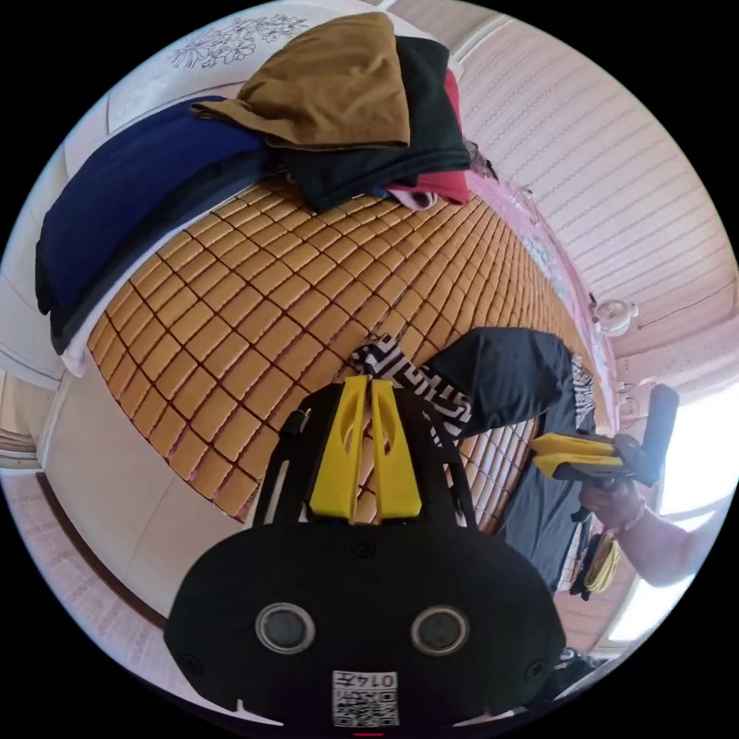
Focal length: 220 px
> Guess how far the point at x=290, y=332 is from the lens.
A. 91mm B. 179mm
B
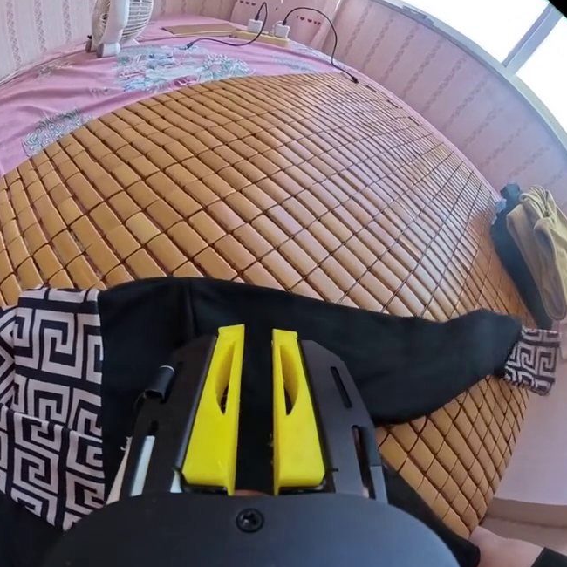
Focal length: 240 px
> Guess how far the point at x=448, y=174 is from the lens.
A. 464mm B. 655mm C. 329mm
A
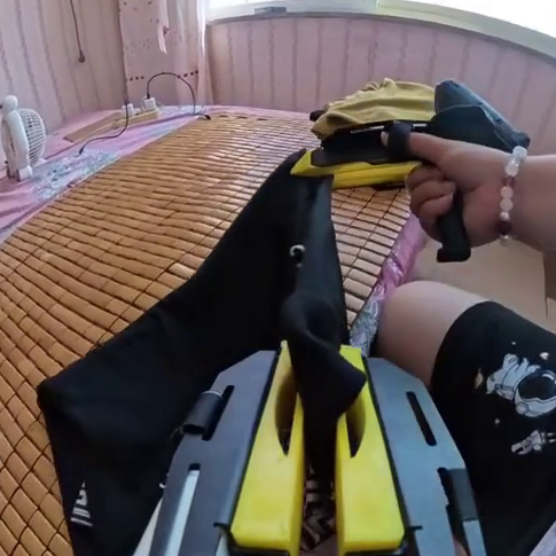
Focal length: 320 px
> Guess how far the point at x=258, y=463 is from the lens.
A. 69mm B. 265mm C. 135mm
A
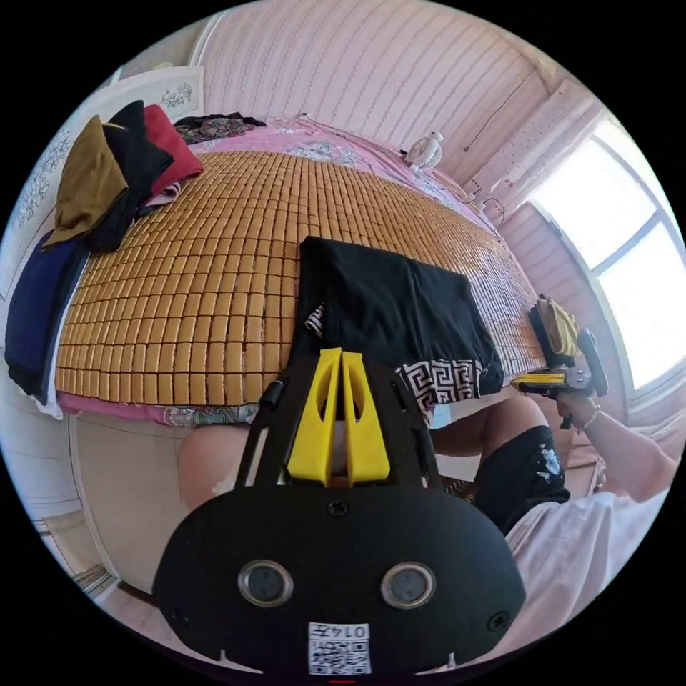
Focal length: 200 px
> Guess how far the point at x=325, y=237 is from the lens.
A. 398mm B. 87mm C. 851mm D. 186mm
A
